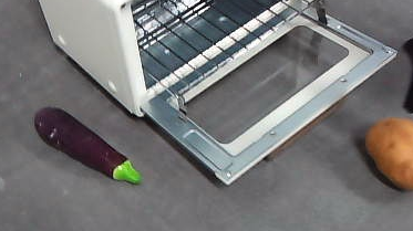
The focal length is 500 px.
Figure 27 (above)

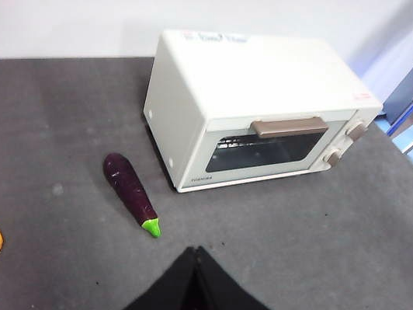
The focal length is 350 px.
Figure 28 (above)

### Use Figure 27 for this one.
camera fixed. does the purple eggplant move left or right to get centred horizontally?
Right.

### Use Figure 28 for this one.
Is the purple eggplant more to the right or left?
Left.

